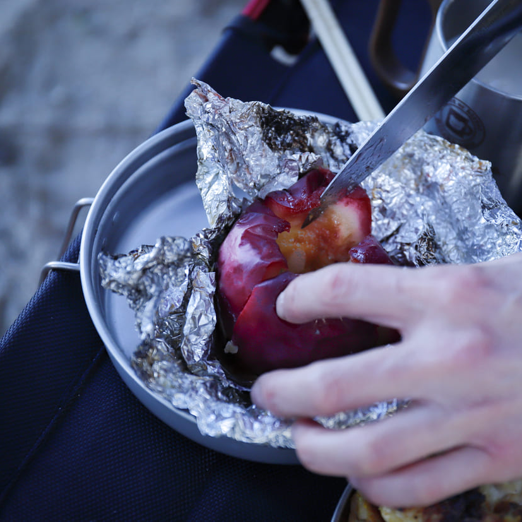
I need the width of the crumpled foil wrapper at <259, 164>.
160mm
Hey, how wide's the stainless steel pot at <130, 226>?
146mm
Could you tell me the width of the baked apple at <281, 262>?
76mm
